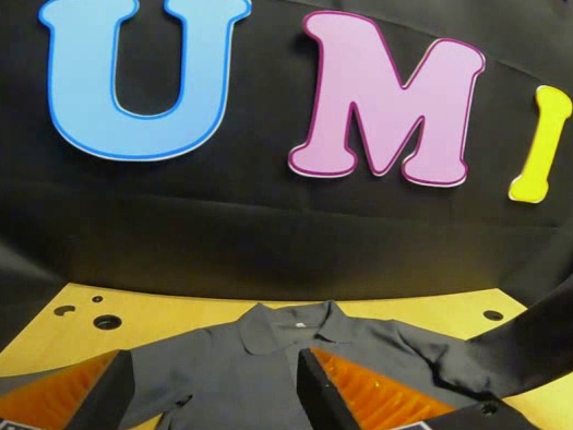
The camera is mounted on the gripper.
**From the camera's point of view, which is nearer: the spot at (x=148, y=276) or the spot at (x=151, y=339)? Tell me briefly.**
The closer one is the spot at (x=151, y=339).

**Where along the depth axis is the spot at (x=14, y=347), counting from the camera in metres? Tell me briefly.**
Looks like 0.40 m.

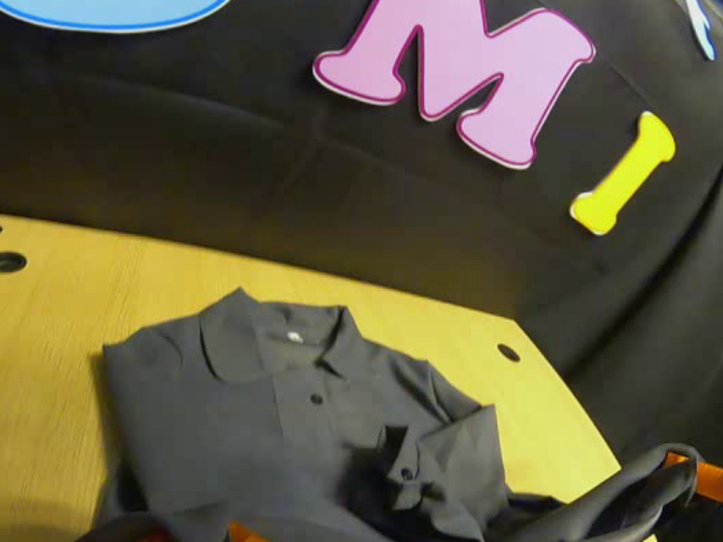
**From the camera's point of view, which is nearer: the spot at (x=37, y=400) or the spot at (x=2, y=523)? Tell me briefly.**
The closer one is the spot at (x=2, y=523).

**Where along the depth axis is the spot at (x=11, y=182), counting from the camera in metres? Tell me briefly.**
Looks like 0.44 m.

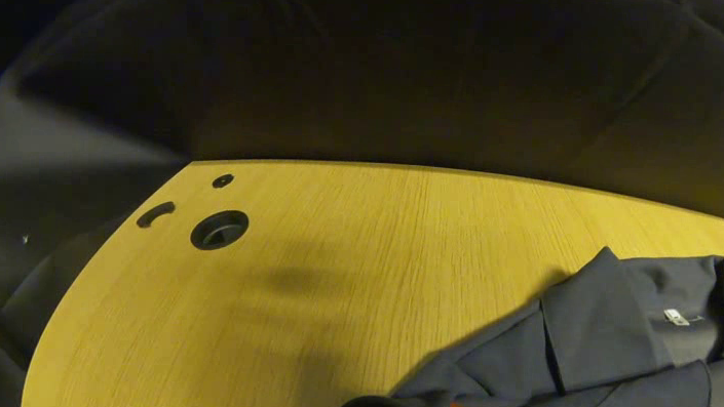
**From the camera's point of view, which is nearer: the spot at (x=422, y=354) or the spot at (x=371, y=193)? Tell me briefly.**
The closer one is the spot at (x=422, y=354).

**Where along the depth axis is the spot at (x=385, y=180), counting from the camera in metres? Tell me briefly.**
Looks like 0.32 m.

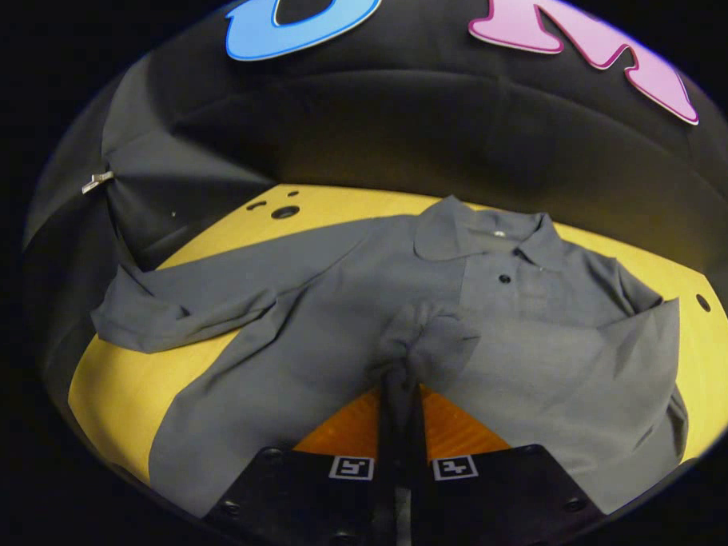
**From the camera's point of view, which is nearer: the spot at (x=478, y=368) or the spot at (x=446, y=213)? Tell me briefly.**
The closer one is the spot at (x=478, y=368).

**Where along the depth axis is the spot at (x=493, y=336), counting from the camera in metres? Tell me briefly.**
Looks like 0.20 m.

